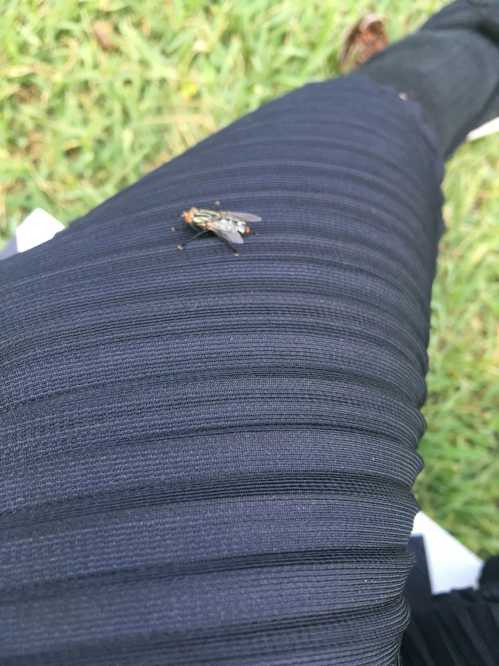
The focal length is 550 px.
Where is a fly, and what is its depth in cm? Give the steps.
Position in the image: (219, 224)
Endpoints: (186, 221), (260, 221)
Apparent span = 260 - 186 = 74 px
True span ≈ 1.3 cm
Depth = focal length * true span / apparent span = 550 * 1.3 / 74 = 9.7 cm
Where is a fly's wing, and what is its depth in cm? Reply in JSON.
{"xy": [240, 216], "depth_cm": 9.6}
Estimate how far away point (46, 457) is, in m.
0.076
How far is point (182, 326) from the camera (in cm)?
8.5
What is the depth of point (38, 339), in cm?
8.3
